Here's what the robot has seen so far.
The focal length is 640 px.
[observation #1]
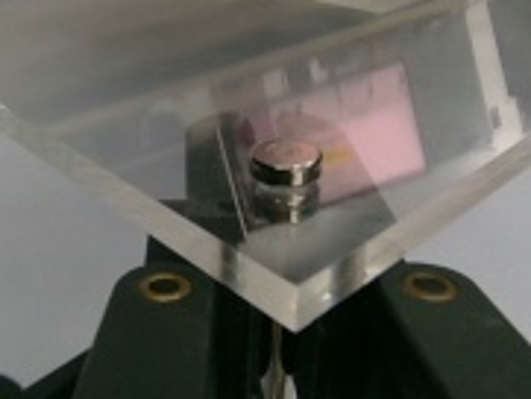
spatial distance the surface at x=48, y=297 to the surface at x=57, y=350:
1.5 centimetres.
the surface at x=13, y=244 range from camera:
16.7 centimetres.
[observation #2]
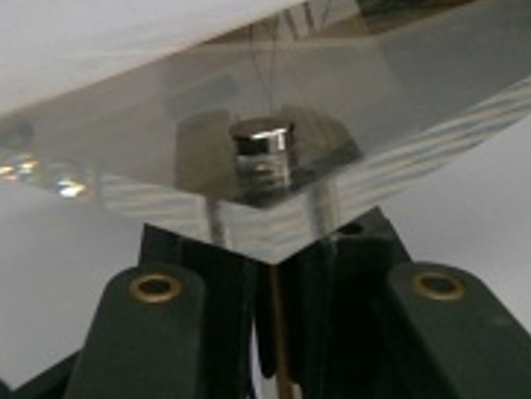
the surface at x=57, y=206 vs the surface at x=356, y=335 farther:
The surface at x=57, y=206.
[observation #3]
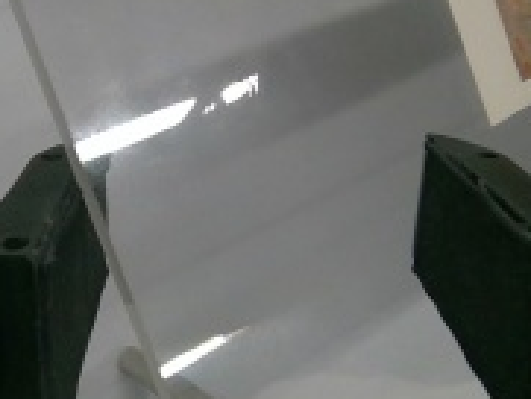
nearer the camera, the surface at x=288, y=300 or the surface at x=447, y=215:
The surface at x=447, y=215.
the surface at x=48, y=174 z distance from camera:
8.9 centimetres.
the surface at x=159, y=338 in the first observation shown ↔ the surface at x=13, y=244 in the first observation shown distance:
11.6 centimetres.
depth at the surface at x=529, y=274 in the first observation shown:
22.5 centimetres.
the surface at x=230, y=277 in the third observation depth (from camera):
16.9 centimetres.
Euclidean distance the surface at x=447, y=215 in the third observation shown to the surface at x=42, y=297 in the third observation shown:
5.6 centimetres.
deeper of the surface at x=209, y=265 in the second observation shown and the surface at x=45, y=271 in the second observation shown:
The surface at x=45, y=271 in the second observation shown.
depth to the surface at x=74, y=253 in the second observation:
24.7 centimetres.
